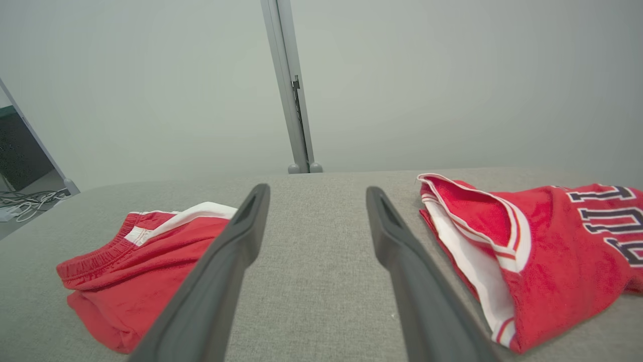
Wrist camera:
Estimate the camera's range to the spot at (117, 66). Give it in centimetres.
It's roughly 70.5 centimetres from the lens.
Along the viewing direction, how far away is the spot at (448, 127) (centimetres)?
Close to 64.3 centimetres.
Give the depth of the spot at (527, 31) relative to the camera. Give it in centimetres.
Roughly 51.1 centimetres from the viewpoint.
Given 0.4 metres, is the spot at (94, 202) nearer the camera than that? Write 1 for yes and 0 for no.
0
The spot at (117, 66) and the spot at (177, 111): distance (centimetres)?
20.7 centimetres or so.
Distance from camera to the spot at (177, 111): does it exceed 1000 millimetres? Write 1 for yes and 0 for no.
0
